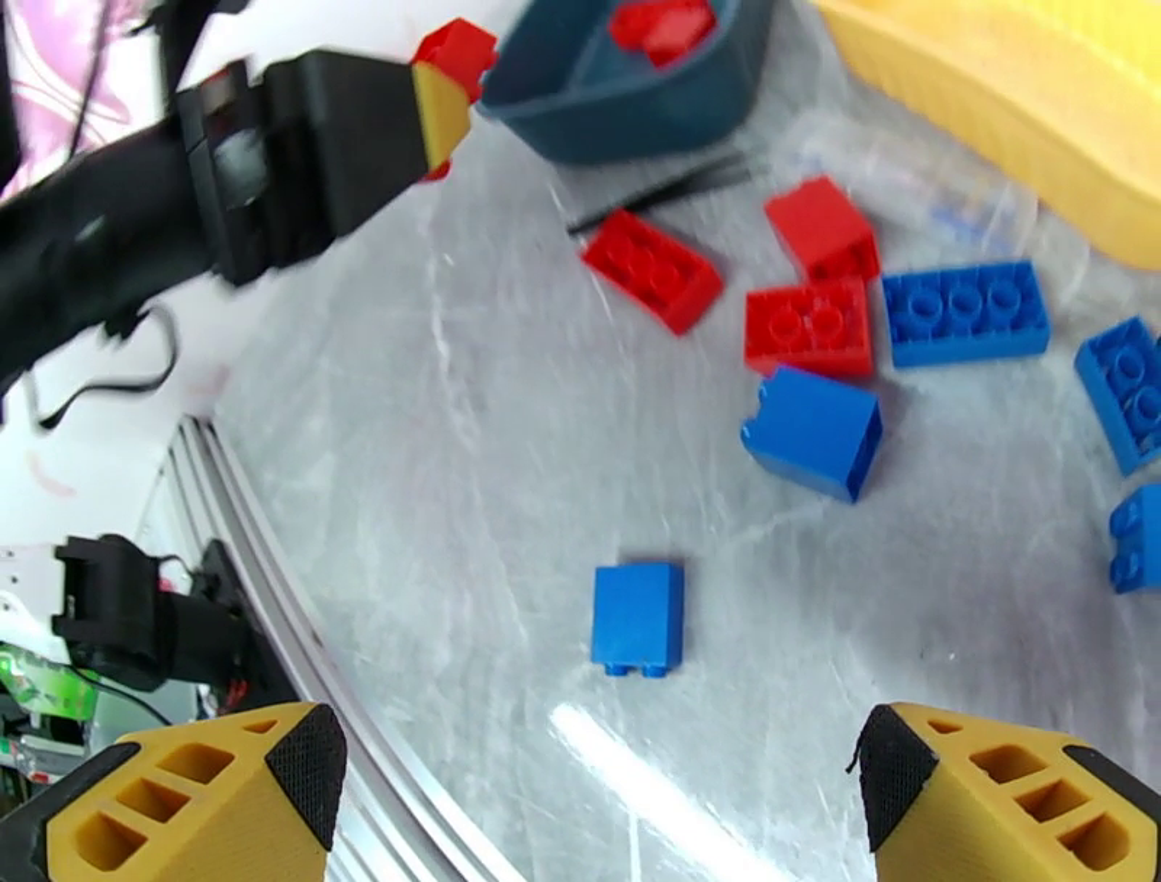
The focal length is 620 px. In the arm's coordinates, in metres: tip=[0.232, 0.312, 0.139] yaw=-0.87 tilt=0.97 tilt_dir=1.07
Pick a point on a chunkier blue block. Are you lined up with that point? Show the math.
Chunkier blue block: at (813, 431)
Where the gripper would land if lowered vertically: (780, 708)
Gap right in the image ≈ 0.026 m
Gap up in the image ≈ 0.088 m
Image right, in the arm's axes = (cos(yaw), sin(yaw)) = (cos(-0.87), sin(-0.87)) = (0.645, -0.764)
Image up, in the arm's axes = (-sin(yaw), cos(yaw)) = (0.764, 0.645)
Move = gap right × image right + gap up × image up = 0.026 × (0.645, -0.764) + 0.088 × (0.764, 0.645) = (0.084, 0.037) m
Goal = tip + move = (0.232, 0.312) + (0.084, 0.037) = (0.316, 0.349) m
Length of the move = √(0.084² + 0.037²) = 0.092 m
Lined up (within 0.02 m)? 0.092 ≥ 0.02, so no
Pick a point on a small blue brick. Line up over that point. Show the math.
Small blue brick: at (637, 615)
Where the gripper would land if lowered vertically: (780, 708)
Gap right in the image ≈ -0.048 m
Gap up in the image ≈ 0.038 m
Image right, in the arm's axes = (cos(yaw), sin(yaw)) = (cos(-0.87), sin(-0.87)) = (0.645, -0.764)
Image up, in the arm's axes = (-sin(yaw), cos(yaw)) = (0.764, 0.645)
Move = gap right × image right + gap up × image up = -0.048 × (0.645, -0.764) + 0.038 × (0.764, 0.645) = (-0.002, 0.061) m
Goal = tip + move = (0.232, 0.312) + (-0.002, 0.061) = (0.230, 0.373) m
Length of the move = √((-0.002)² + 0.061²) = 0.061 m
Already lined up (within 0.02 m)? 0.061 ≥ 0.02, so no
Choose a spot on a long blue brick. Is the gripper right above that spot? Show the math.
Long blue brick: at (964, 314)
Where the gripper would land if lowered vertically: (780, 708)
Gap right in the image ≈ 0.091 m
Gap up in the image ≈ 0.127 m
Image right, in the arm's axes = (cos(yaw), sin(yaw)) = (cos(-0.87), sin(-0.87)) = (0.645, -0.764)
Image up, in the arm's axes = (-sin(yaw), cos(yaw)) = (0.764, 0.645)
Move = gap right × image right + gap up × image up = 0.091 × (0.645, -0.764) + 0.127 × (0.764, 0.645) = (0.156, 0.012) m
Goal = tip + move = (0.232, 0.312) + (0.156, 0.012) = (0.388, 0.324) m
Length of the move = √(0.156² + 0.012²) = 0.156 m
Lined up (within 0.02 m)? 0.156 ≥ 0.02, so no
